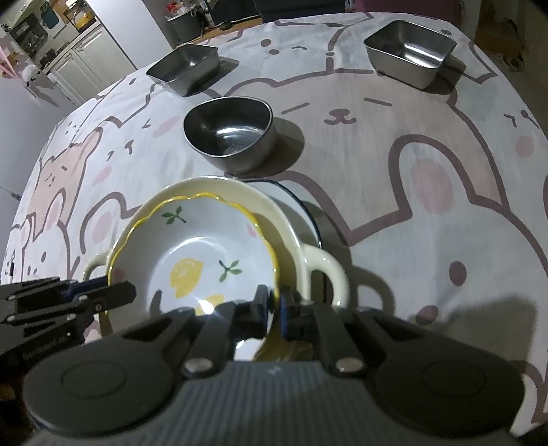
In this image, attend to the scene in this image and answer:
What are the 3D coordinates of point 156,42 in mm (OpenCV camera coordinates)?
(-1030, -1677, 1554)

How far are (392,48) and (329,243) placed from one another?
332 millimetres

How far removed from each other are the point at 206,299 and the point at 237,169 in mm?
138

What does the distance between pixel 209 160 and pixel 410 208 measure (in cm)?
20.4

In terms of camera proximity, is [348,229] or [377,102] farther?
[377,102]

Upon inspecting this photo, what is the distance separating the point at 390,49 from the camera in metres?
0.283

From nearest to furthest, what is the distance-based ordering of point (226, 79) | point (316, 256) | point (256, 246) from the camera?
point (316, 256) < point (256, 246) < point (226, 79)

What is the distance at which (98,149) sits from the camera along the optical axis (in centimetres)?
39.0

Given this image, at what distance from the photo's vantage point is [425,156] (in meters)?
0.223

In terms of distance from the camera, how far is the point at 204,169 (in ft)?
0.937

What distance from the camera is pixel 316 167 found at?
0.248 meters

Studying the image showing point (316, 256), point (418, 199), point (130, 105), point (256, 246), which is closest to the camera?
point (316, 256)

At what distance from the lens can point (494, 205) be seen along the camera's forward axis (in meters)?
0.184

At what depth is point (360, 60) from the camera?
0.302m

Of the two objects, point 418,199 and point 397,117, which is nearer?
point 418,199

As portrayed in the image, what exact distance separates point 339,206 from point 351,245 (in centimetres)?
3.9

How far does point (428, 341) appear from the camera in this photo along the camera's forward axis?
6.5cm

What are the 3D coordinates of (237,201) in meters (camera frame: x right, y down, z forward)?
(-0.028, -0.025, 0.183)

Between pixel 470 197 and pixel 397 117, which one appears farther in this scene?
pixel 397 117

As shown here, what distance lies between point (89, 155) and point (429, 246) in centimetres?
57.0

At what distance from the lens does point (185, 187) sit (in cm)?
19.0

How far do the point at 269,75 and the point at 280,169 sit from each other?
18.4 centimetres

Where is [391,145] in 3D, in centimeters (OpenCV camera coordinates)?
(12.2, -9.5, 23.7)
